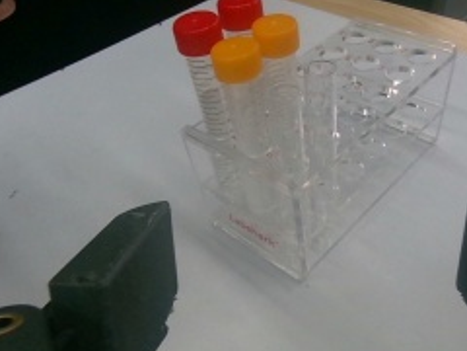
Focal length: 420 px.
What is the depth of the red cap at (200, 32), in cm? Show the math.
Actual size ≈ 2.0 cm
Endpoints: (175, 39), (220, 28)
Apparent size = √((220 - 175)² + (39 - 28)²) = 46 px
Distance from the camera = focal length · actual size / apparent size = 420 · 2.0 / 46 = 18.3 cm
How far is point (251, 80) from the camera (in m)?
0.177
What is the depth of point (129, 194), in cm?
30.3
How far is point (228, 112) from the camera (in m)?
0.195
